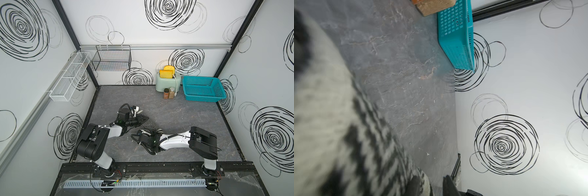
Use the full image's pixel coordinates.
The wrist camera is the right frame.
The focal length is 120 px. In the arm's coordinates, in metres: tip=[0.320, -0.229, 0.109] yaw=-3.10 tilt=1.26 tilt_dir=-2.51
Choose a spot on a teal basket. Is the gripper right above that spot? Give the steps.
Teal basket: pixel (455, 38)
Spot straight below the gripper: (345, 164)
Error right in the image ≈ 0.280 m
Error up in the image ≈ 0.290 m
Image right, in the arm's axes = (cos(yaw), sin(yaw)) = (cos(-3.10), sin(-3.10)) = (-0.999, -0.042)
Image up, in the arm's axes = (-sin(yaw), cos(yaw)) = (0.042, -0.999)
Move = error right × image right + error up × image up = 0.280 × (-0.999, -0.042) + 0.290 × (0.042, -0.999) = (-0.268, -0.301) m
New position = tip + move = (0.320, -0.229) + (-0.268, -0.301) = (0.052, -0.530) m
Distance to move = √((-0.268)² + (-0.301)²) = 0.403 m
Lined up (within 0.02 m)? 0.403 ≥ 0.02, so no
